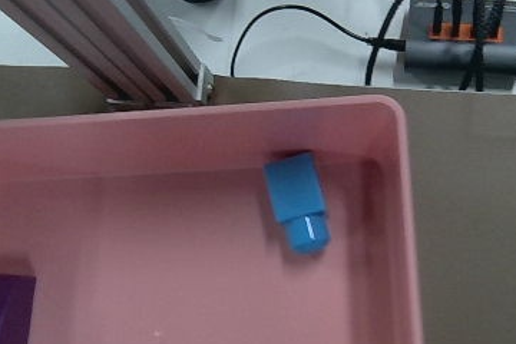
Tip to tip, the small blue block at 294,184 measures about 6.1 centimeters.
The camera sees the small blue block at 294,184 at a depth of 41.1 centimeters.
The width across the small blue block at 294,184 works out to 3.1 centimeters.
